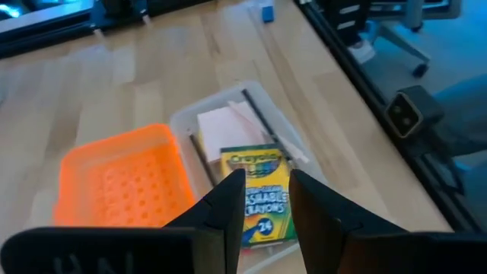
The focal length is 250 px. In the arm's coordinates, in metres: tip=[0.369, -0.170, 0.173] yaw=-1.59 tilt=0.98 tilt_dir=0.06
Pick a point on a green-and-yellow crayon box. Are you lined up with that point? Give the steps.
Green-and-yellow crayon box: at (262, 199)
Spot straight below the gripper: (277, 258)
Offset right in the picture ≈ -0.011 m
Offset up in the picture ≈ 0.047 m
Picture right, in the arm's axes = (cos(yaw), sin(yaw)) = (cos(-1.59), sin(-1.59)) = (-0.019, -1.000)
Picture up, in the arm's axes = (-sin(yaw), cos(yaw)) = (1.000, -0.019)
Move = offset right · picture right + offset up · picture up = -0.011 · (-0.019, -1.000) + 0.047 · (1.000, -0.019) = (0.047, 0.010) m
Goal = tip + move = (0.369, -0.170) + (0.047, 0.010) = (0.416, -0.160) m
Length of the move = √(0.047² + 0.010²) = 0.048 m
Lined up (within 0.02 m)? 0.048 ≥ 0.02, so no
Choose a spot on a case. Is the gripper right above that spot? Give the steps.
Case: at (229, 114)
Spot straight below the gripper: (277, 258)
Offset right in the picture ≈ -0.051 m
Offset up in the picture ≈ 0.173 m
Picture right, in the arm's axes = (cos(yaw), sin(yaw)) = (cos(-1.59), sin(-1.59)) = (-0.019, -1.000)
Picture up, in the arm's axes = (-sin(yaw), cos(yaw)) = (1.000, -0.019)
Move = offset right · picture right + offset up · picture up = -0.051 · (-0.019, -1.000) + 0.173 · (1.000, -0.019) = (0.174, 0.048) m
Goal = tip + move = (0.369, -0.170) + (0.174, 0.048) = (0.543, -0.122) m
Length of the move = √(0.174² + 0.048²) = 0.180 m
Lined up (within 0.02 m)? 0.180 ≥ 0.02, so no
